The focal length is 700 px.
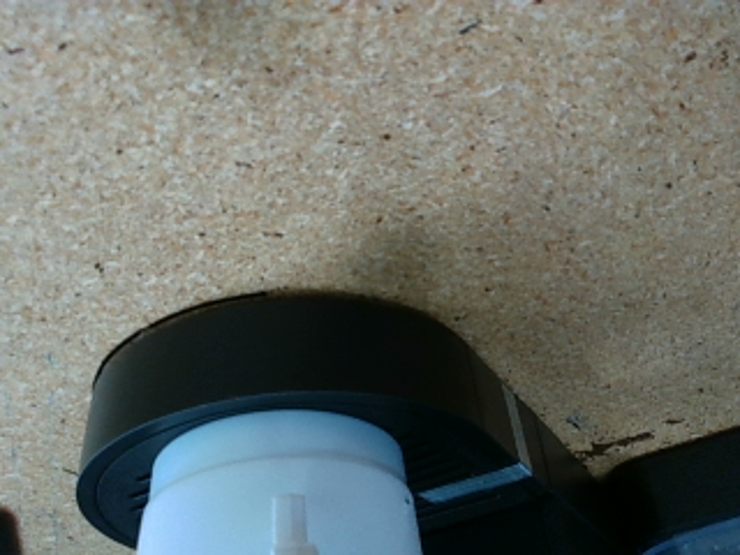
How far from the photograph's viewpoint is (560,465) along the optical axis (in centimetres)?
23.9

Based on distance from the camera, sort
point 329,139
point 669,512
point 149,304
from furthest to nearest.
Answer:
point 669,512 → point 149,304 → point 329,139

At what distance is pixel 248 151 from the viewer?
141 mm

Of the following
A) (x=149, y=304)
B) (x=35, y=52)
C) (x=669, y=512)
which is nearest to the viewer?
(x=35, y=52)

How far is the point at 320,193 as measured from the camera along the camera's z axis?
15.2 cm

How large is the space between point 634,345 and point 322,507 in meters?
0.11

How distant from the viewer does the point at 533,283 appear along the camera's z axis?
184 mm

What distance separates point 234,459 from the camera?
6.09 inches

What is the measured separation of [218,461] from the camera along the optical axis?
6.12 inches

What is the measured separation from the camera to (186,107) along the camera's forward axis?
132 millimetres

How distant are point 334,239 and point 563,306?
0.07 m

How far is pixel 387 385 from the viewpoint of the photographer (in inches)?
6.49

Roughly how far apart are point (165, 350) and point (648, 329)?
13.5cm

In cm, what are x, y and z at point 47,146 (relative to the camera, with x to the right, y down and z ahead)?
(-6.4, -2.5, 13.6)

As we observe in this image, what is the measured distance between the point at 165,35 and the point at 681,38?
0.303 ft

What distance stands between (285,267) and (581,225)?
0.07m

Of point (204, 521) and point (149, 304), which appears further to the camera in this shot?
point (149, 304)

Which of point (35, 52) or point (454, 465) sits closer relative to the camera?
point (35, 52)

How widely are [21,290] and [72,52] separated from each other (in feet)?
0.23

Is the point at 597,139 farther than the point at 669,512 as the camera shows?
No

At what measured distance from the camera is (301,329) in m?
0.17

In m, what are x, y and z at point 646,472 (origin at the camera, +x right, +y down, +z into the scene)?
(0.101, 0.075, 0.273)

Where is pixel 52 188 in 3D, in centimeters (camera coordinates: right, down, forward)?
(-6.7, -1.8, 14.4)
